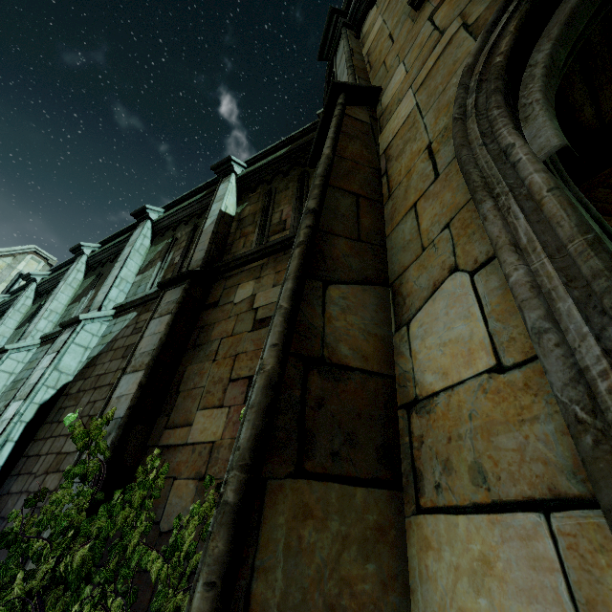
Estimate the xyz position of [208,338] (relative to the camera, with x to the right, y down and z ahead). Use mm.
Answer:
(-1727, 570, 5445)

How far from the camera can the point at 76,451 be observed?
16.9 ft

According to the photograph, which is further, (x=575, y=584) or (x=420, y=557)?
(x=420, y=557)

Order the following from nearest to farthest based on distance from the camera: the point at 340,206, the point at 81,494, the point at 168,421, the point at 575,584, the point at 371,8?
1. the point at 575,584
2. the point at 340,206
3. the point at 81,494
4. the point at 168,421
5. the point at 371,8

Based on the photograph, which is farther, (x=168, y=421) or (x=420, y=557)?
(x=168, y=421)

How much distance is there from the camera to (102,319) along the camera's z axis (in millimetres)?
7922

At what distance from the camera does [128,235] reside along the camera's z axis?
10.8 meters

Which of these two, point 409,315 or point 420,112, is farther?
point 420,112

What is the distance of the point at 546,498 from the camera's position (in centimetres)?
83

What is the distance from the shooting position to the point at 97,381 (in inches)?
251

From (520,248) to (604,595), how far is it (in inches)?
37.8

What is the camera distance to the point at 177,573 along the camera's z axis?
2756 mm

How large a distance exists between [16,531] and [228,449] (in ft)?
7.30

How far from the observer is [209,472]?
3.64 meters

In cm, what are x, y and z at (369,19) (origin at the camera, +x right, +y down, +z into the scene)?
(119, -534, 571)

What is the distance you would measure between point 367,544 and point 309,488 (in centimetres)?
29

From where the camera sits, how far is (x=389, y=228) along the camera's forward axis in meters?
2.34

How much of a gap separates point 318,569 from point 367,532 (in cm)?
23

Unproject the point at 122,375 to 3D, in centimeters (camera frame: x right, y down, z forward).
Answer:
(-300, 114, 502)

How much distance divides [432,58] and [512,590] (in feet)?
11.8

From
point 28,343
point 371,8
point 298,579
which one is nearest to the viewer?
point 298,579

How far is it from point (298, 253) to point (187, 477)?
11.2 ft

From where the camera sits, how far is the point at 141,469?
3410mm
